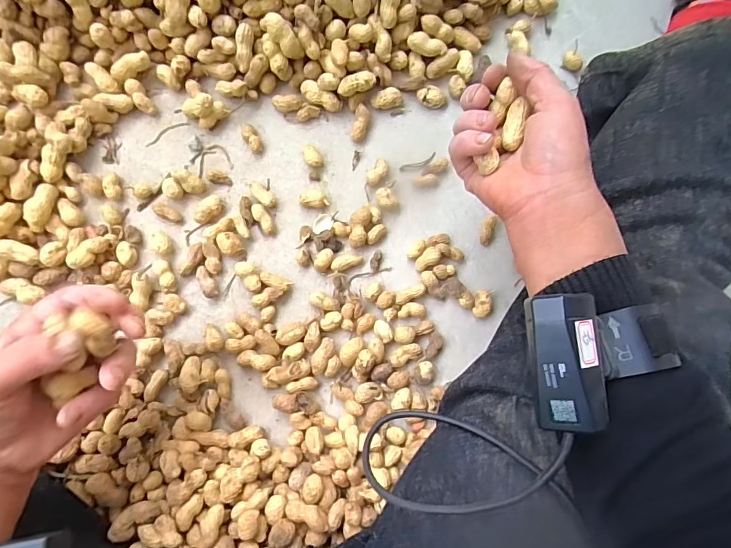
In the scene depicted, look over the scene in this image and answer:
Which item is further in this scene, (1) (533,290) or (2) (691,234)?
(2) (691,234)

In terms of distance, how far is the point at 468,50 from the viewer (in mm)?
417

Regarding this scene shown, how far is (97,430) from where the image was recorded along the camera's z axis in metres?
0.338

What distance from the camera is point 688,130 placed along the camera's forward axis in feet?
1.118

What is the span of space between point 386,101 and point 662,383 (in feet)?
1.005

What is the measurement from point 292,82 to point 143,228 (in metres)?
0.187

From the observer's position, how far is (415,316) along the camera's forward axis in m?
0.384

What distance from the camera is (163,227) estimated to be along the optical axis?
1.263 ft

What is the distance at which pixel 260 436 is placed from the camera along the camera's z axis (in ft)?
1.179

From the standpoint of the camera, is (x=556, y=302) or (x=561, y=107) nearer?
(x=556, y=302)

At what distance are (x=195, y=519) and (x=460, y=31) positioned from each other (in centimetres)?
47.5

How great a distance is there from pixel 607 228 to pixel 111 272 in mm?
375

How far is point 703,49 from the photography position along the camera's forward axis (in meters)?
0.362

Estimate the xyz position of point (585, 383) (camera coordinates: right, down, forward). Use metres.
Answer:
(0.108, 0.054, 0.214)

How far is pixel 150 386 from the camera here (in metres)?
0.357

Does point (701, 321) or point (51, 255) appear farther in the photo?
point (51, 255)

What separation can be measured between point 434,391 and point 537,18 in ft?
1.215

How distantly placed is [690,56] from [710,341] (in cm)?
24.5

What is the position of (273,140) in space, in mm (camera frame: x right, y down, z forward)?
(-84, -122, 398)

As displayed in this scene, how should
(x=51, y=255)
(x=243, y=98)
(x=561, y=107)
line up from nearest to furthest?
1. (x=561, y=107)
2. (x=51, y=255)
3. (x=243, y=98)

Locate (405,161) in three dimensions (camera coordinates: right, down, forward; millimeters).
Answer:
(38, -105, 405)

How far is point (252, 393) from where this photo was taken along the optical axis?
0.373 m

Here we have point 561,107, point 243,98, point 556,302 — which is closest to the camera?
point 556,302
